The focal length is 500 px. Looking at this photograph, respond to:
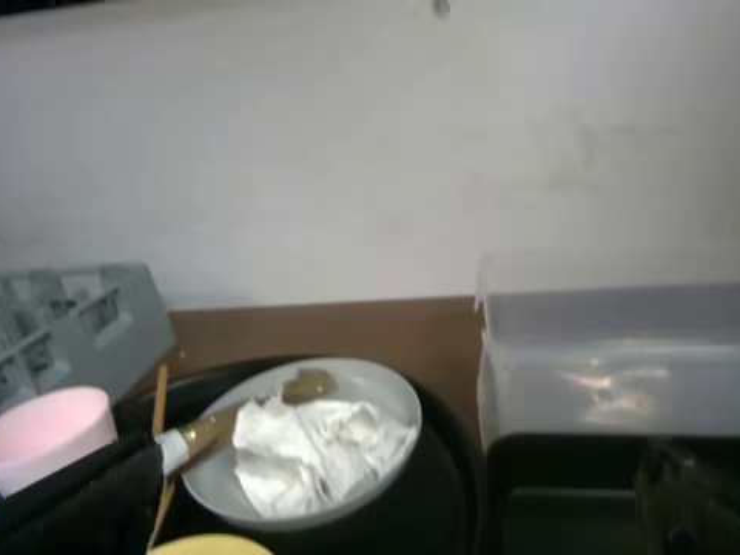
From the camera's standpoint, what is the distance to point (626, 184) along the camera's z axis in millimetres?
551

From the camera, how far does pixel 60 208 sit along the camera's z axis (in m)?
0.683

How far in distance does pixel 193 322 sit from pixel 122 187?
0.196m

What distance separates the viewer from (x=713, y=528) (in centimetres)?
7.0

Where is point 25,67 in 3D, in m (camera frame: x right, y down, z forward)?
(-0.413, -0.253, 0.618)

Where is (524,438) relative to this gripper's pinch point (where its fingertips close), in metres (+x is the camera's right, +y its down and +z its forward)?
(0.096, 0.070, 0.224)

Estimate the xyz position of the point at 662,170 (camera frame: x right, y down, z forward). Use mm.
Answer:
(327, -120, 538)

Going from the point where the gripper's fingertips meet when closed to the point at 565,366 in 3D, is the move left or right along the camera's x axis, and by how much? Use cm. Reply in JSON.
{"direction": "right", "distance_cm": 11.2}

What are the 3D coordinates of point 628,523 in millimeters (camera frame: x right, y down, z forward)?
(156, 149, 292)

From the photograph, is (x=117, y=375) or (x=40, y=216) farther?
(x=40, y=216)

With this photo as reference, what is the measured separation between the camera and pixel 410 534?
311 millimetres

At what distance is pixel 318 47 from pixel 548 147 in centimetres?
27.8

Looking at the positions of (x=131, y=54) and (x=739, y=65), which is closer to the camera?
(x=739, y=65)

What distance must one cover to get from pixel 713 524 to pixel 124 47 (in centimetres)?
68.7

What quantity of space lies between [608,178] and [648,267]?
145 mm

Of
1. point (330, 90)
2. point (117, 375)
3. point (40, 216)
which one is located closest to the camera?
point (117, 375)

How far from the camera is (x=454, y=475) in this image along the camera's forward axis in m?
0.350

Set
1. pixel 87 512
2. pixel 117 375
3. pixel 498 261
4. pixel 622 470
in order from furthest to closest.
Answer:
pixel 117 375, pixel 498 261, pixel 622 470, pixel 87 512

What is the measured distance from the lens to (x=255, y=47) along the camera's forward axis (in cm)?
56.4

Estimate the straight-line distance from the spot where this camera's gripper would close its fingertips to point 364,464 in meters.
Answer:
0.268

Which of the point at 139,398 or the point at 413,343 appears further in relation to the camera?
the point at 413,343

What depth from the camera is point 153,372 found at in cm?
55.9

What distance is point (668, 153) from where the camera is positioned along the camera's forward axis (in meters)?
0.530

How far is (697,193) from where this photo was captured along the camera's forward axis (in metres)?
0.541

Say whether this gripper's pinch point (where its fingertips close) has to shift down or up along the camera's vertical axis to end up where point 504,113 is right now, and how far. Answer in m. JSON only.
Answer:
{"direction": "up", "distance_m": 0.216}

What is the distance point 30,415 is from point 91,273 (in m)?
0.288

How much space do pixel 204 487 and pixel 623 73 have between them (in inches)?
21.66
